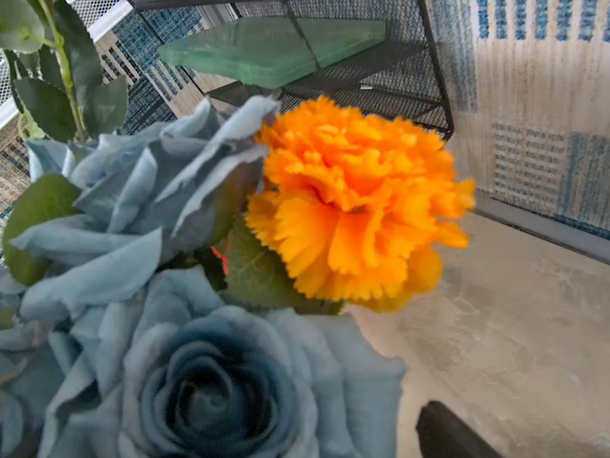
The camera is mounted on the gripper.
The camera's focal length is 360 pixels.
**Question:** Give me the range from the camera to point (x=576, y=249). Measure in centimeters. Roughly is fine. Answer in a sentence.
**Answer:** The depth of point (x=576, y=249) is 42 centimeters.

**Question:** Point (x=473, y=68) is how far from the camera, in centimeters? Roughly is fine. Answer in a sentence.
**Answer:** The distance between the lens and point (x=473, y=68) is 38 centimeters.

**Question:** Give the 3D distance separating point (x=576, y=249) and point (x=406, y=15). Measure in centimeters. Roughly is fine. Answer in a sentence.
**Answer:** The distance of point (x=576, y=249) from point (x=406, y=15) is about 29 centimeters.

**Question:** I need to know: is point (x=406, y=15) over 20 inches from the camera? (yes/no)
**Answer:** no

